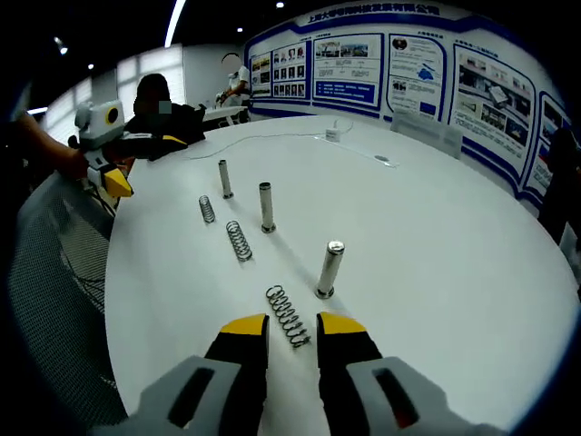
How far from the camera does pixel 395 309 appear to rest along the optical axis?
0.458ft

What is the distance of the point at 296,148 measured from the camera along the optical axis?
0.465 meters

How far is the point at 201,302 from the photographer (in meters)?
0.143

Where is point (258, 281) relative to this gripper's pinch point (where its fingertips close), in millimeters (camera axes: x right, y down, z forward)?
(-36, -11, 40)

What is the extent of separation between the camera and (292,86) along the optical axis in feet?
8.889

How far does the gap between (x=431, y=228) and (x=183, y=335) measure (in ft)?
1.052

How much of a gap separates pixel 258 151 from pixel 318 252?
351 millimetres

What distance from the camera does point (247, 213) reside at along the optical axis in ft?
0.806

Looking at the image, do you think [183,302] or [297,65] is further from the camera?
[297,65]

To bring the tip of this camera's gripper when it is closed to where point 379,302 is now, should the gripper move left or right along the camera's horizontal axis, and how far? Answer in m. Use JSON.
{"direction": "right", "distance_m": 0.071}

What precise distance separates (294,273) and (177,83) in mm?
4891

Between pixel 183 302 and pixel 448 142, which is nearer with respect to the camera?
pixel 183 302

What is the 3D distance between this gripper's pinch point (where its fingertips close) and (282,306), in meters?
0.023

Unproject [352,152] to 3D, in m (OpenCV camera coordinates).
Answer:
(0.155, -0.192, 0.462)

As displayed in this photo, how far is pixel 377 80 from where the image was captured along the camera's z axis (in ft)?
5.273

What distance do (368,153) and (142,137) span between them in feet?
1.681

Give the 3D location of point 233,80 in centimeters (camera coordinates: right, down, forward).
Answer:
(-88.8, -213.9, 212.9)

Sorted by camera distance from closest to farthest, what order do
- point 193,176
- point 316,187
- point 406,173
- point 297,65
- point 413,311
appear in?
point 413,311, point 316,187, point 193,176, point 406,173, point 297,65

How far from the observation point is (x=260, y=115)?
3969 mm

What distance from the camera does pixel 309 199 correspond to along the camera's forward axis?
0.272 m

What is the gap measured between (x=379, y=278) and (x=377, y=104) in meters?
2.394

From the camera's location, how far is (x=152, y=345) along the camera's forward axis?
0.336ft

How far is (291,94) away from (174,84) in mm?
2745

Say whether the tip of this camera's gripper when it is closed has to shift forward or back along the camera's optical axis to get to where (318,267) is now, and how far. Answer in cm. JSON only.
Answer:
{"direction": "forward", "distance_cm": 5.3}

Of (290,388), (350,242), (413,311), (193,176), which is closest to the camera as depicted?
(290,388)

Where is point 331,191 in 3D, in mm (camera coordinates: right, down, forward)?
(59, -53, 292)

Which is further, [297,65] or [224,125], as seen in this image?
[297,65]
